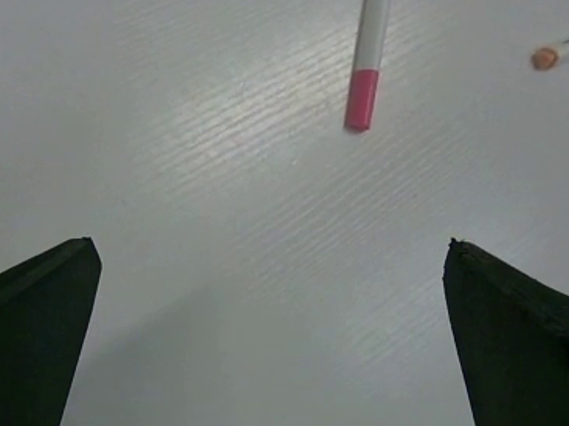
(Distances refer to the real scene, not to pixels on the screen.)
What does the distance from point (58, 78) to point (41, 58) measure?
0.038 ft

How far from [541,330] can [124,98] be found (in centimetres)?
23.3

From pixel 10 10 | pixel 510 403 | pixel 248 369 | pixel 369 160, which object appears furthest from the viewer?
pixel 369 160

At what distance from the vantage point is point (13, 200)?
26.8cm

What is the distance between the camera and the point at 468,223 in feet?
1.112

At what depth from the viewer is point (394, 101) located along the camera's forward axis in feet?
1.069

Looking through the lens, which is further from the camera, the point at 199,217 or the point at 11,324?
the point at 199,217

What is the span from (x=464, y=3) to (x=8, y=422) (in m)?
0.319

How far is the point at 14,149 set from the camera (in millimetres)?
268

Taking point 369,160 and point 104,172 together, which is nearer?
point 104,172

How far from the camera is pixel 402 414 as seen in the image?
32.5cm

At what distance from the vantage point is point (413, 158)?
0.329 m

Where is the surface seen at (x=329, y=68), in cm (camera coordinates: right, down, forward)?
(2.4, -7.6, 31.5)

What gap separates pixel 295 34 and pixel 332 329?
15.2cm

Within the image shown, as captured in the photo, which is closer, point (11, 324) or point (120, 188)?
point (11, 324)

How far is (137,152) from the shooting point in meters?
0.285

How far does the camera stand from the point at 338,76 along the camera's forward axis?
1.037 feet

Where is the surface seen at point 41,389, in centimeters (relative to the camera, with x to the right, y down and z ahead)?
(-4.8, 3.5, 12.1)

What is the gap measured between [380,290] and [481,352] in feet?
0.656

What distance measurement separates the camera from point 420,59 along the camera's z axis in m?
0.331

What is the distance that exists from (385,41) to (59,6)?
166mm

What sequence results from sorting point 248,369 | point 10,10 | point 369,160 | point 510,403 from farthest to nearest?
point 369,160
point 248,369
point 10,10
point 510,403

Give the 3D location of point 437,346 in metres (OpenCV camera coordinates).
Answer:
(0.083, 0.072, 0.332)
